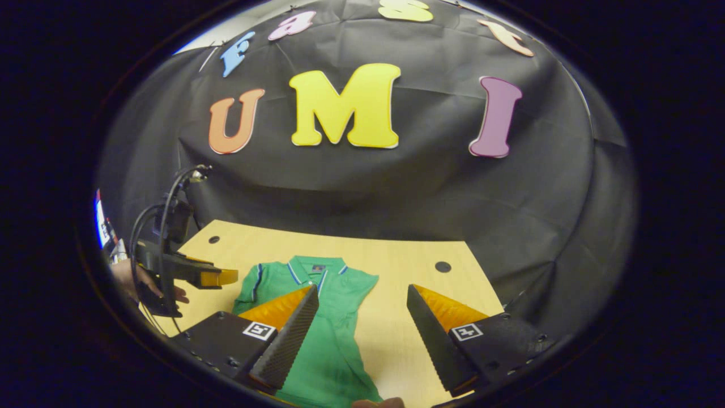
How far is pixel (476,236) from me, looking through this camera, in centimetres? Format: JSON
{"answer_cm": 60.0}
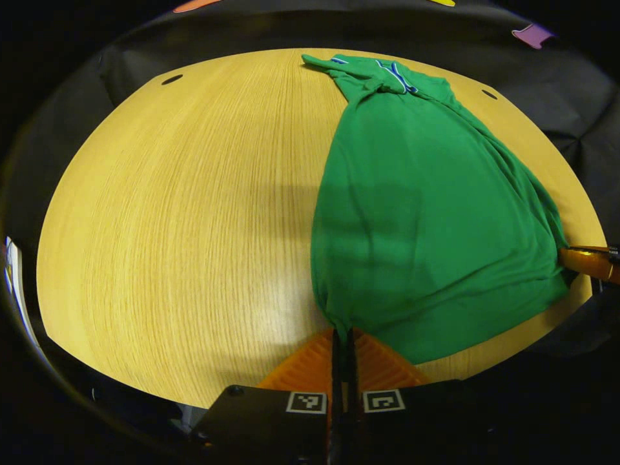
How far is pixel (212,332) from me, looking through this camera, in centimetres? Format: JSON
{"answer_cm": 13.5}
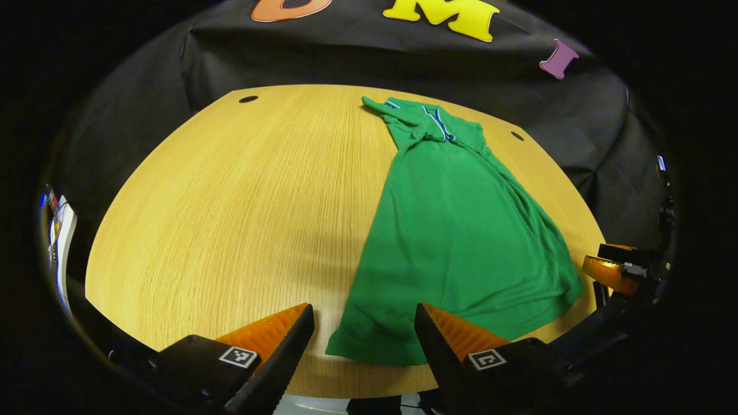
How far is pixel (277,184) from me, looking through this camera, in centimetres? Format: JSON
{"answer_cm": 19.4}
